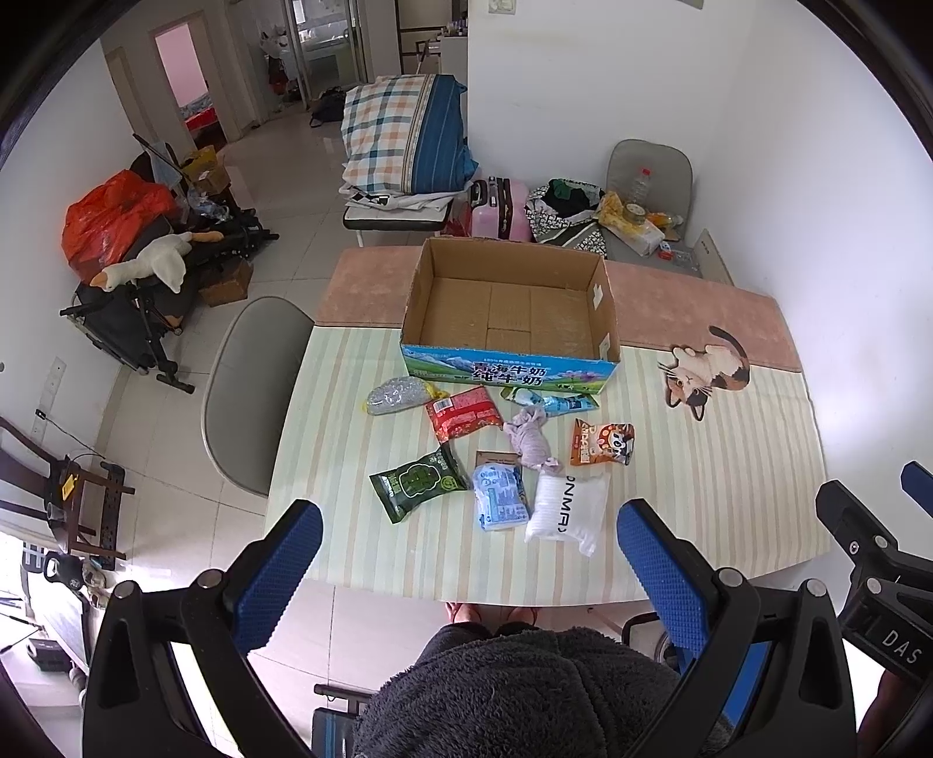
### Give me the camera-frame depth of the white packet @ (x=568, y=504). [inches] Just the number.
18.5

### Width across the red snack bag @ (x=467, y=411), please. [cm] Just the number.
6.4

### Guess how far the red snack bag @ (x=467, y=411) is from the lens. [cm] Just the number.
55.7

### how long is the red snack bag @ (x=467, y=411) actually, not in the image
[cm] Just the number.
10.2

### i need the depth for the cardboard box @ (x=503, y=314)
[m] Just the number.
0.667

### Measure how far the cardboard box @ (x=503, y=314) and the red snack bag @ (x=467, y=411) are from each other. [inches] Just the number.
8.7

